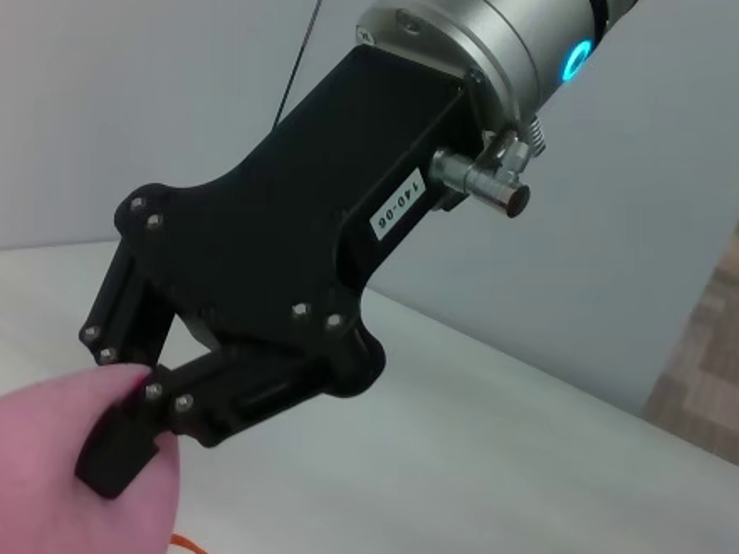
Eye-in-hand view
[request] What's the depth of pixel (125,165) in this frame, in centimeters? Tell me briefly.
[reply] Around 73.7 centimetres.
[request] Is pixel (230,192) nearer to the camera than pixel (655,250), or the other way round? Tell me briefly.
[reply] Pixel (230,192) is closest.
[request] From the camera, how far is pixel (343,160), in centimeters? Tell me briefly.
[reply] 23.7 centimetres or so.
